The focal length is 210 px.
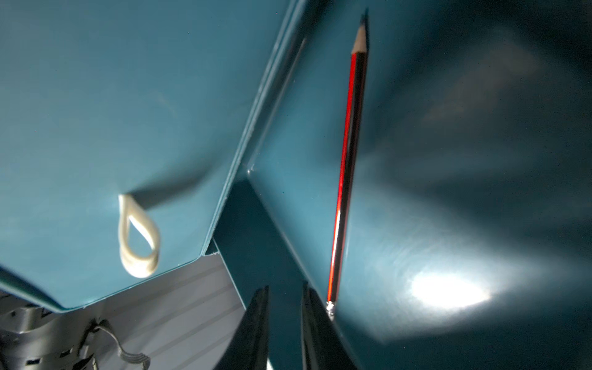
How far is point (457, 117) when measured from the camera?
81 millimetres

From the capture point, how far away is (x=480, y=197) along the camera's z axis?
83 millimetres

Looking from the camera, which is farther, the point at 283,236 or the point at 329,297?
the point at 283,236

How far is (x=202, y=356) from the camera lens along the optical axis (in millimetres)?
499

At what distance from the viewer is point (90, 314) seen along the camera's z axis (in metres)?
0.162

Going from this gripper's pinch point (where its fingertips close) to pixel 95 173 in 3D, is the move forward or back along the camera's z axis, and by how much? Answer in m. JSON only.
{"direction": "back", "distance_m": 0.041}

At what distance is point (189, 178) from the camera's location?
0.250ft

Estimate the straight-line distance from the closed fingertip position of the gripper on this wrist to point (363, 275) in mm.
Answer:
64

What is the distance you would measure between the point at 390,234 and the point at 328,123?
0.229 feet

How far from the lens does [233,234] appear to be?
6.75 inches

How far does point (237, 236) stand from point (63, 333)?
0.142 metres

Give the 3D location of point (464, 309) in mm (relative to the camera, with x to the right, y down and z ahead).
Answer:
(82, 56, 96)

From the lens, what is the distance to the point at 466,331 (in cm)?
9.7

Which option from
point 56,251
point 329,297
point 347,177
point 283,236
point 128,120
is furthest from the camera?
point 283,236

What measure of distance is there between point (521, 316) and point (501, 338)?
0.046ft

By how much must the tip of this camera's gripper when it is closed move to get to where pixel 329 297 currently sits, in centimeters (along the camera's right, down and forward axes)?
(3.1, 3.0, 5.9)

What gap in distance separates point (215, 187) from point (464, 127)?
0.104 metres

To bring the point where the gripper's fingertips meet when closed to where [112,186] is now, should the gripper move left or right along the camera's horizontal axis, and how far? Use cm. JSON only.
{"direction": "left", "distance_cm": 5.2}

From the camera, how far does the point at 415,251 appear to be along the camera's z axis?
0.107 metres

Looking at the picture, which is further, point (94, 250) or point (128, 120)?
point (94, 250)

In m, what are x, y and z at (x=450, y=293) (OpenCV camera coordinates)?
(0.078, 0.050, 0.099)

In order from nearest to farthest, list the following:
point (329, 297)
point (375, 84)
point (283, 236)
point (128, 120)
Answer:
point (128, 120) < point (375, 84) < point (329, 297) < point (283, 236)

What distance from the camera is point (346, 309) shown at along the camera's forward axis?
0.153 metres

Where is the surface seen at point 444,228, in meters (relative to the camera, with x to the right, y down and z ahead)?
(0.072, 0.020, 0.095)

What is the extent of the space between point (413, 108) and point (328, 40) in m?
0.055

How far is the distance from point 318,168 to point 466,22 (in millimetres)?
92

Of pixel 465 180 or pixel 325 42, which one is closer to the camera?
pixel 465 180
